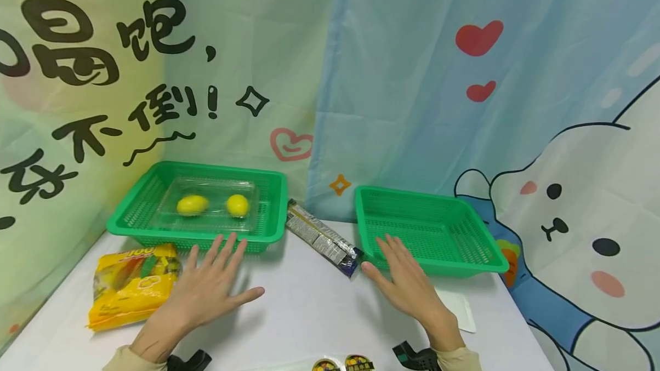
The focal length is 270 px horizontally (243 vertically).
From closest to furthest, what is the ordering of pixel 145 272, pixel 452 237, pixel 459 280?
pixel 145 272 → pixel 459 280 → pixel 452 237

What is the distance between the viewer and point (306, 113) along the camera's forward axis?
632 millimetres

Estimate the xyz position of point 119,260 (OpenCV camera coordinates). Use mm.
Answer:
(-401, 159, 500)

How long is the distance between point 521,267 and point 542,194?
212 millimetres

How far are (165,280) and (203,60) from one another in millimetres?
473

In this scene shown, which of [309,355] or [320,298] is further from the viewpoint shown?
[320,298]

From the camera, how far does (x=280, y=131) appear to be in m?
0.654

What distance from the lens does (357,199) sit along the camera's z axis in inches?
28.13

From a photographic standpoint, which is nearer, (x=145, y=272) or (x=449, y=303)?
(x=145, y=272)

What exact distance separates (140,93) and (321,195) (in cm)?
49.2

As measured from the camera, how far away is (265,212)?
2.437 feet

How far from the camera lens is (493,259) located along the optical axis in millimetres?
656

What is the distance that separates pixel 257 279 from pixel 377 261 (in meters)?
0.268

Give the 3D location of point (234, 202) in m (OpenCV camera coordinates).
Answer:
(-0.246, 0.049, 0.688)

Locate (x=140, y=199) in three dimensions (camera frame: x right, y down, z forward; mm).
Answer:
(-427, 36, 595)

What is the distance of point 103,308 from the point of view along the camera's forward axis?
440 mm

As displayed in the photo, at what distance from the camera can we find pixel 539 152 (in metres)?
0.608

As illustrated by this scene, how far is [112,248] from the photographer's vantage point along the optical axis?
578mm

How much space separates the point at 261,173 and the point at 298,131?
17.3 cm

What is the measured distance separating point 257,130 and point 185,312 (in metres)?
0.449

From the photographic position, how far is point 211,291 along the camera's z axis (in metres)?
0.408

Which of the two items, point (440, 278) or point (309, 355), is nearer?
point (309, 355)

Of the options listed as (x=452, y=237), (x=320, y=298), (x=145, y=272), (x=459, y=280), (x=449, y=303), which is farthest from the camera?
(x=452, y=237)
